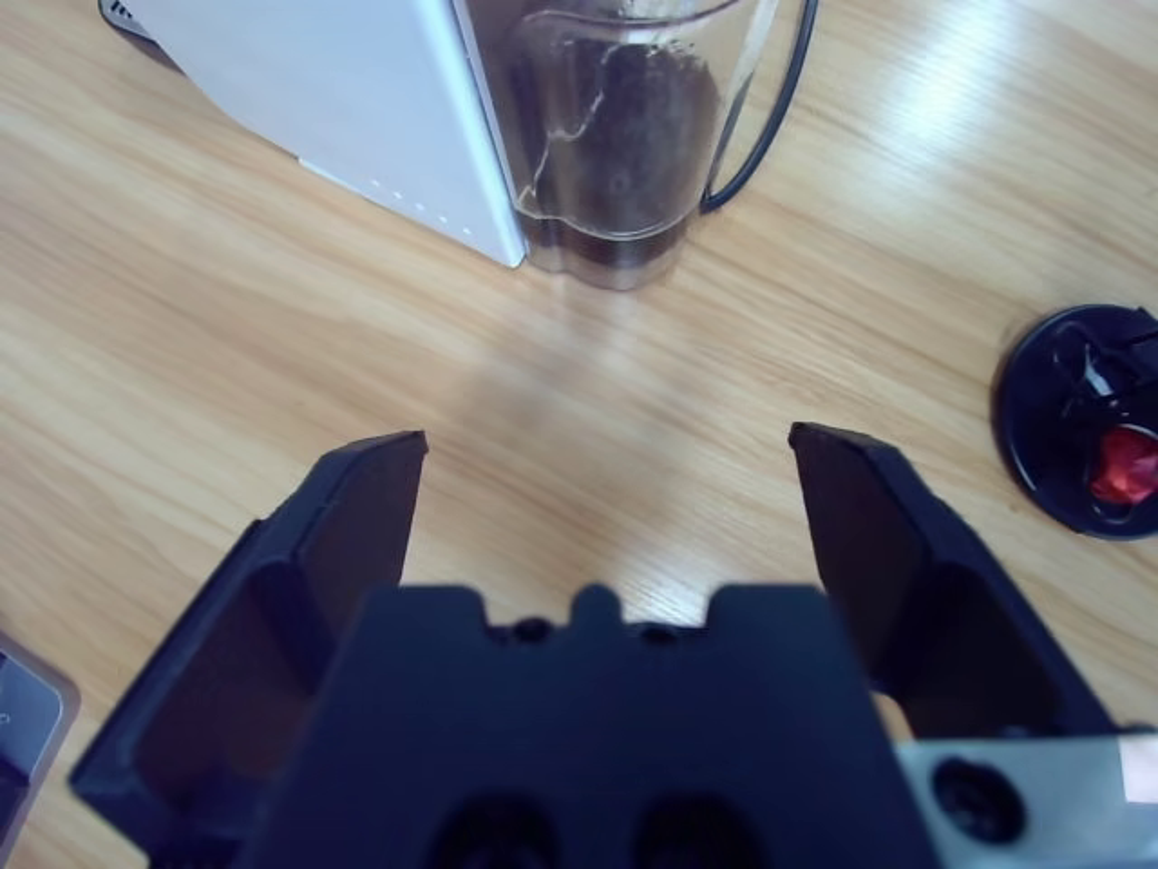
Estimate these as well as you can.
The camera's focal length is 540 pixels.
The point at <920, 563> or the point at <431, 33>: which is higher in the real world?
The point at <920, 563>.
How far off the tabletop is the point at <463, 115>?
10.0 cm.
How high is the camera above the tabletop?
24.6 cm.
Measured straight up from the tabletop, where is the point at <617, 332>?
0.0 cm.
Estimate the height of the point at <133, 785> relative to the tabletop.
19.6 cm.
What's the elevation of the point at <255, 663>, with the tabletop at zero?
17.4 cm.
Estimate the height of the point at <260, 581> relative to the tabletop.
17.5 cm.
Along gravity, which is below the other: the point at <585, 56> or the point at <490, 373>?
The point at <490, 373>.
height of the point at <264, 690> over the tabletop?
17.3 cm.
